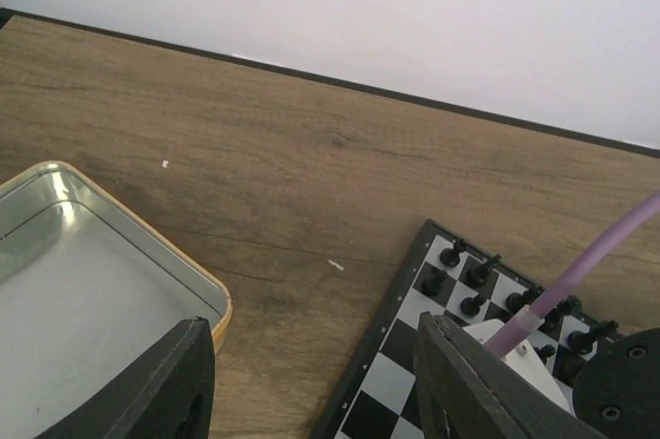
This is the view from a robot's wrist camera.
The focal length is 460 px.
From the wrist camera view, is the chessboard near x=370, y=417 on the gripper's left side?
No
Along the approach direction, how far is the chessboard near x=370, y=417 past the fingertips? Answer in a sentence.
The forward offset of the chessboard near x=370, y=417 from the gripper's fingertips along the tool axis is 5.7 in.
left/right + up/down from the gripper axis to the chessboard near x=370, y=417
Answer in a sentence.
The in-plane displacement from the gripper axis to the chessboard near x=370, y=417 amounts to 1.5 in right and 8.3 in down.
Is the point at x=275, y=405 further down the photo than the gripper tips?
Yes.
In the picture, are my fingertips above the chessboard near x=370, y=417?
Yes.
